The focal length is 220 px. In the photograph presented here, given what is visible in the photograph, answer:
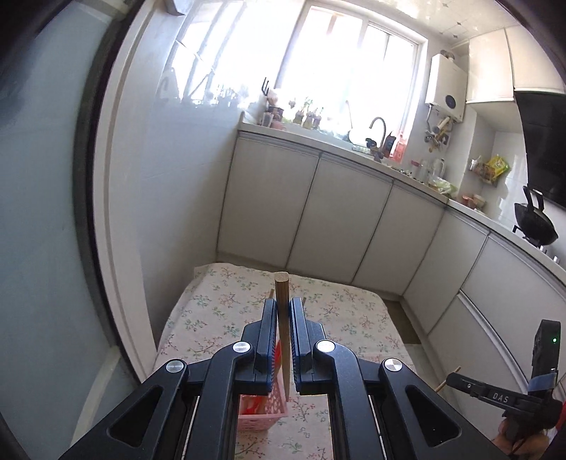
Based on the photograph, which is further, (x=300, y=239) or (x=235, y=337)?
(x=300, y=239)

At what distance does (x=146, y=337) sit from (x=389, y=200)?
113.9 centimetres

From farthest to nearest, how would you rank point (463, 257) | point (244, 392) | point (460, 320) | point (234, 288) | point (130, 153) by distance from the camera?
point (463, 257) → point (460, 320) → point (234, 288) → point (130, 153) → point (244, 392)

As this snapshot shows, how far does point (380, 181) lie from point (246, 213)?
0.698 metres

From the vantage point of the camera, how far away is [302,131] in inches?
55.32

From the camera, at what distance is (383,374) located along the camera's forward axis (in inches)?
2.43

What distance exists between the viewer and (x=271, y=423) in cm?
24.5

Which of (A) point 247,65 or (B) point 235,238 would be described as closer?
(A) point 247,65

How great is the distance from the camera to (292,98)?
4.325ft

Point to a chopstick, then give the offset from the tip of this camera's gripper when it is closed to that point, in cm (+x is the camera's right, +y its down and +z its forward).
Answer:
(282, 304), offset (-0.1, -0.4, -1.2)

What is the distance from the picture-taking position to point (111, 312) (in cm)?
17.5

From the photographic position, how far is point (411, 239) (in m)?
1.110

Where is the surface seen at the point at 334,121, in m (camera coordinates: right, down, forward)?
(0.371, -0.949, 1.397)

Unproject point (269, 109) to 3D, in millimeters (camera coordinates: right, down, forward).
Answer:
(-107, -969, 1291)

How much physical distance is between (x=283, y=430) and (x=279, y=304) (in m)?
0.317

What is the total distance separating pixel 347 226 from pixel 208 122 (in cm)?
81.9

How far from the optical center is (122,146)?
0.461 feet

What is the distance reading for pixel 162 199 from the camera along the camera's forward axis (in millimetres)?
470
